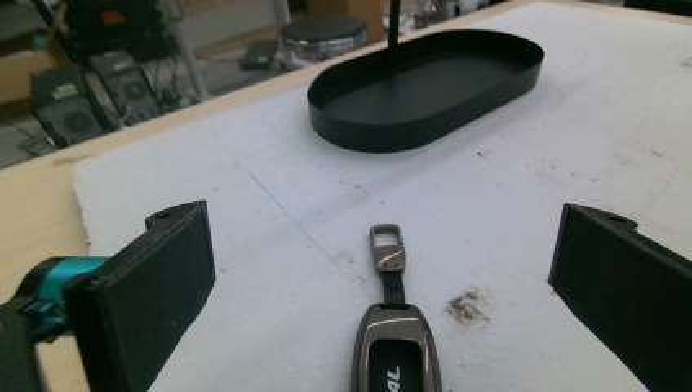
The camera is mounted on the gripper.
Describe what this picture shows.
A key fob with a metal clip lies between two black gripper jaws on a white tabletop surface, with a black oval tray behind it and a cluttered room in the background.
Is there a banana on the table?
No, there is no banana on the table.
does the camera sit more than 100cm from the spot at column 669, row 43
No.
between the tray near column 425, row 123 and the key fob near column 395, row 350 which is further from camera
tray
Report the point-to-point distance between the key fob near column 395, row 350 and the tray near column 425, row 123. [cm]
20.3
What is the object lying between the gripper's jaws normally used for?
Locking, unlocking or starting a car
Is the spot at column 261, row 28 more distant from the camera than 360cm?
No.
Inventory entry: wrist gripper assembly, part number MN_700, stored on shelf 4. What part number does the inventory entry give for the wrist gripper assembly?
MN_700
